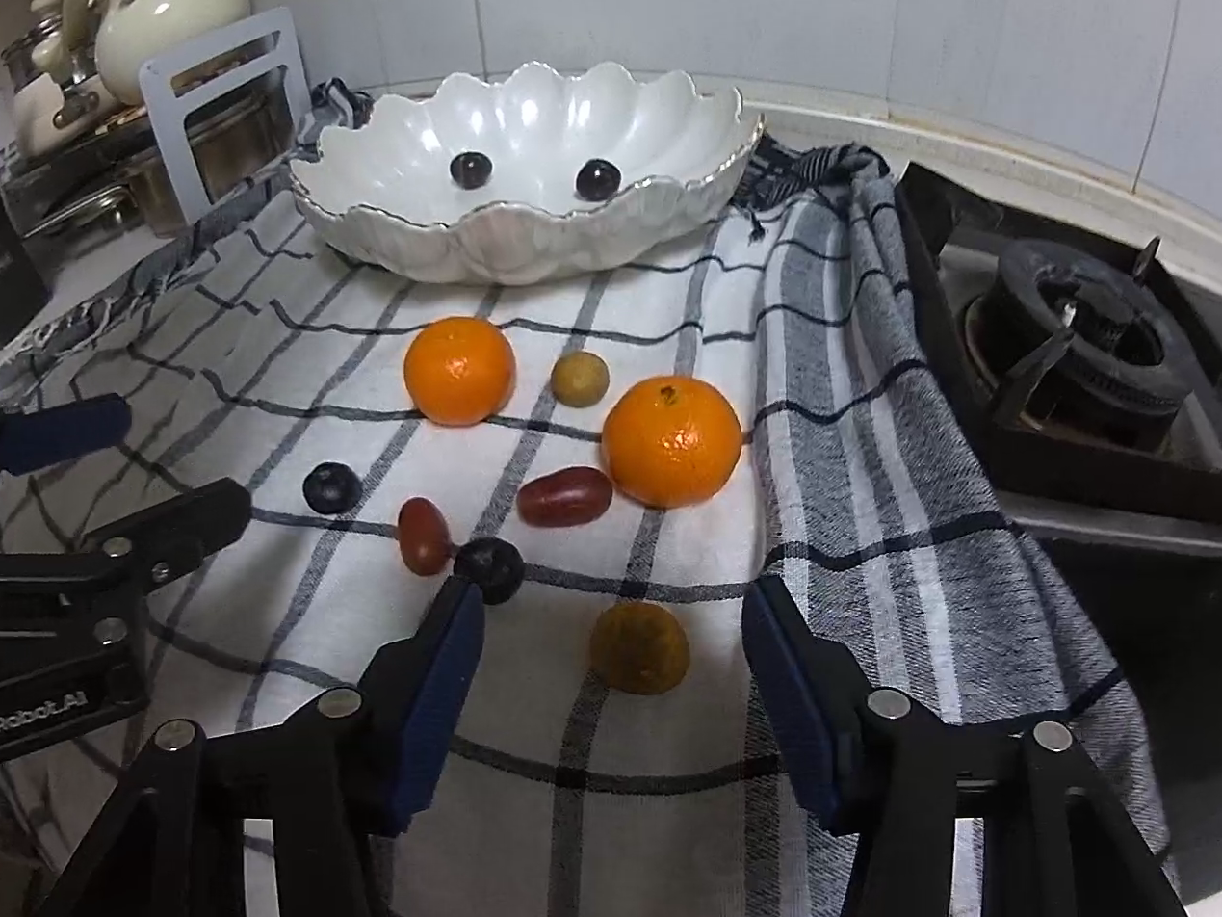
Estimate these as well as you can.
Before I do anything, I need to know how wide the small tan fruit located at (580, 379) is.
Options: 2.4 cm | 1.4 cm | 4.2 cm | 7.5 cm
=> 2.4 cm
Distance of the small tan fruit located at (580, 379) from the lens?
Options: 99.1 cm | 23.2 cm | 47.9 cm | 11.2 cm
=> 23.2 cm
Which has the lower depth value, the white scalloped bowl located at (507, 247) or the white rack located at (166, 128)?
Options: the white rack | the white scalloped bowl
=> the white scalloped bowl
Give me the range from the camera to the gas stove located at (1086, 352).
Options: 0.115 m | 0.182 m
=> 0.182 m
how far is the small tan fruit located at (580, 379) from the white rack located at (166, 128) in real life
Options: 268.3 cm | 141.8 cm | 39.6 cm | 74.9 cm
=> 39.6 cm
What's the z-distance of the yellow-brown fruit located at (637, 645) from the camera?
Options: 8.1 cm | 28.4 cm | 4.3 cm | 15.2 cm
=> 15.2 cm
